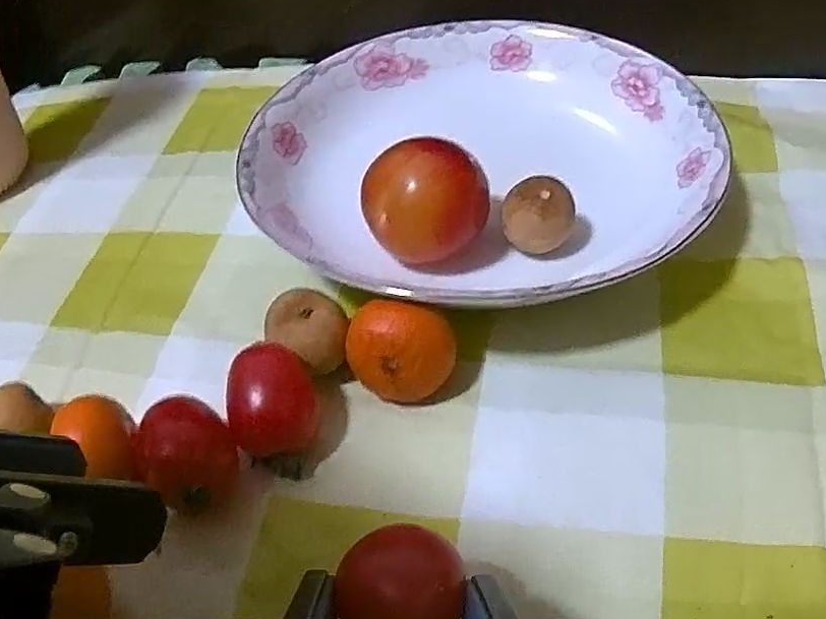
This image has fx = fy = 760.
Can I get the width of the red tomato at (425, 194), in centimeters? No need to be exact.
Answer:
4 centimeters
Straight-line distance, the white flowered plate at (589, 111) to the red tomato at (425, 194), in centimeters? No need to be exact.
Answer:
12 centimeters
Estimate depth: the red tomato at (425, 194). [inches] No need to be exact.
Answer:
9 inches
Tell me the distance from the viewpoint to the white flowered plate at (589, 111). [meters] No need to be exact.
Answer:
0.31 meters
